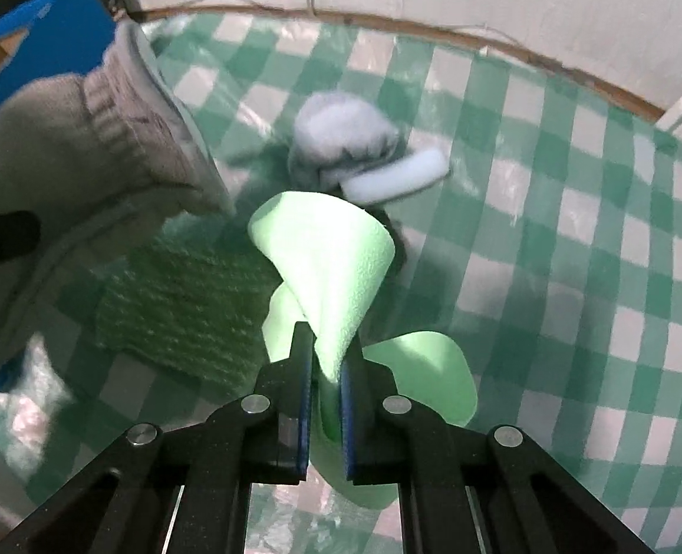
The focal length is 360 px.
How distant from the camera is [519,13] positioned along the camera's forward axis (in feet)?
1.79

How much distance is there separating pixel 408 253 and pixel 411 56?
144 mm

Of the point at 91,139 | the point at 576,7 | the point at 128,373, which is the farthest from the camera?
the point at 576,7

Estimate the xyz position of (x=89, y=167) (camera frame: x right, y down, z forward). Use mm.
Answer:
(-85, -35, 97)

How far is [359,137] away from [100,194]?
5.06 inches

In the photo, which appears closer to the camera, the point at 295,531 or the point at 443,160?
the point at 295,531

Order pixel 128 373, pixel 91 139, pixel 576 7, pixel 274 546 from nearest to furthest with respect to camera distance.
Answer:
pixel 91 139 → pixel 274 546 → pixel 128 373 → pixel 576 7

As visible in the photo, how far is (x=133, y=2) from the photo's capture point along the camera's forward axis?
0.71 metres

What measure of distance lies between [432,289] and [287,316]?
0.344 ft

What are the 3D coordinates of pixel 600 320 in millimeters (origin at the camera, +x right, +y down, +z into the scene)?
(170, 33, 193)

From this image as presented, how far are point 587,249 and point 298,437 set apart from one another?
0.735 ft

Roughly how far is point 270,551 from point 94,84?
0.23 meters

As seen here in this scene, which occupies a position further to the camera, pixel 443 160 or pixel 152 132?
pixel 443 160

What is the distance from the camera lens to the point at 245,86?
0.752 ft

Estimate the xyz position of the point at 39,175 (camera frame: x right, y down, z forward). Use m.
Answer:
(-0.104, -0.032, 0.090)

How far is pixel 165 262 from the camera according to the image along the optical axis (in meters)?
0.19

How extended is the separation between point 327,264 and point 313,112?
123mm

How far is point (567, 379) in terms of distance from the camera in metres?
0.19

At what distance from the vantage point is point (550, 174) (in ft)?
0.69

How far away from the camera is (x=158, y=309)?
0.19m

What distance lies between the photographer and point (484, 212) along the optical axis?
213mm

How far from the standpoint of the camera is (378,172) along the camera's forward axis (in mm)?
206

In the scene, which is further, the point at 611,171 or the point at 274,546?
the point at 611,171
